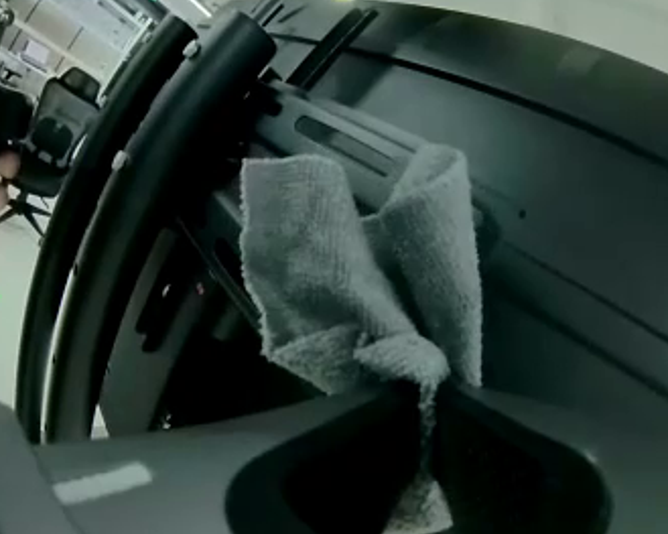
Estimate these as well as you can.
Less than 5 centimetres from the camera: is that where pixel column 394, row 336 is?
Nope
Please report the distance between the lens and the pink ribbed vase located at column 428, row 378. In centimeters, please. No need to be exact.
This image doesn't seem to have a pink ribbed vase in it.
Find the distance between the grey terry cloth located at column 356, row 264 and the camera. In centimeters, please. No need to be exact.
The grey terry cloth located at column 356, row 264 sits about 11 centimetres away.
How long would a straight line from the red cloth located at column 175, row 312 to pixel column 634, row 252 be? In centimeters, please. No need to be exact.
The camera can't see the red cloth from here.
